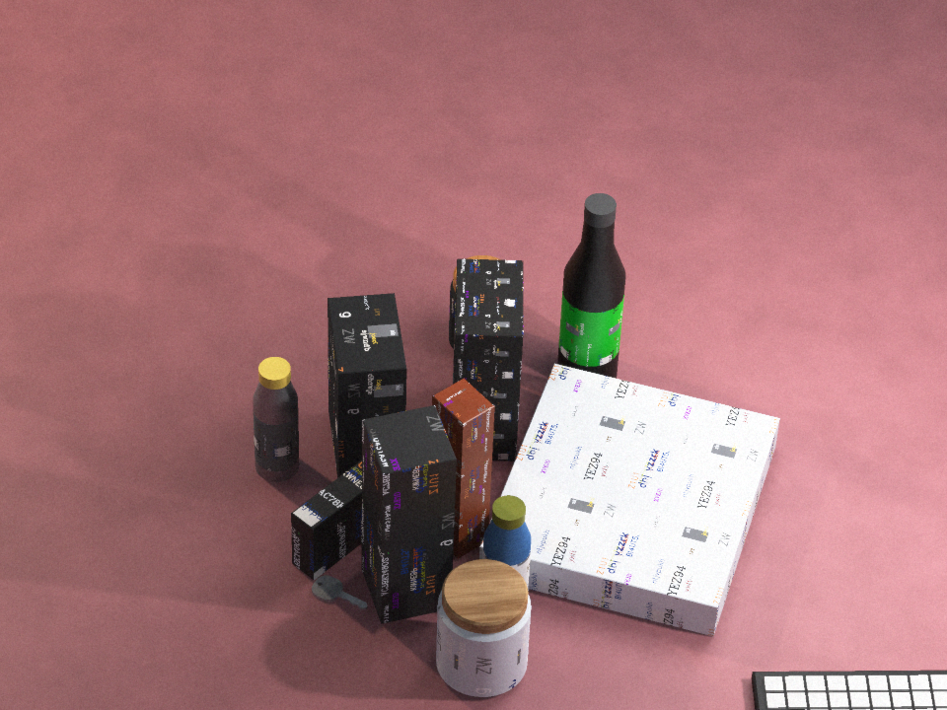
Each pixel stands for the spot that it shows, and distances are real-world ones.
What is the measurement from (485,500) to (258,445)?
0.756 feet

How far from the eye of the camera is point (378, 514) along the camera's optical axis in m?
2.73

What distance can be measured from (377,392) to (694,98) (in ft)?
2.21

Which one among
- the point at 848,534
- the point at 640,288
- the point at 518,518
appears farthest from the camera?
the point at 640,288

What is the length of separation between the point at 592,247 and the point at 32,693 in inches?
26.41

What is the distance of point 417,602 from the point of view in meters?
2.81

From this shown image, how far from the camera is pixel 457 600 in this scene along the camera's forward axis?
270.6cm

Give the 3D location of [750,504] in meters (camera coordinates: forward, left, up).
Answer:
(2.876, -0.261, -0.141)

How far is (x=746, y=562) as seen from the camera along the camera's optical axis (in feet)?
9.46

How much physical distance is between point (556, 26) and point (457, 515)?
78.7 centimetres

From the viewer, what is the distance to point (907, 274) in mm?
3159

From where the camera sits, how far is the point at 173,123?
328.7 centimetres

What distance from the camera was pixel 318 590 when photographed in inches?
111.84

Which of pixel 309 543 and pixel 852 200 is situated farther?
pixel 852 200

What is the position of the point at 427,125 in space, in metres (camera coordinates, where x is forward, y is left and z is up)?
(3.296, 0.049, 0.247)

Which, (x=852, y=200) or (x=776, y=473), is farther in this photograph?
(x=852, y=200)

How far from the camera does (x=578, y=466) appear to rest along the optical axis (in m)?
2.90
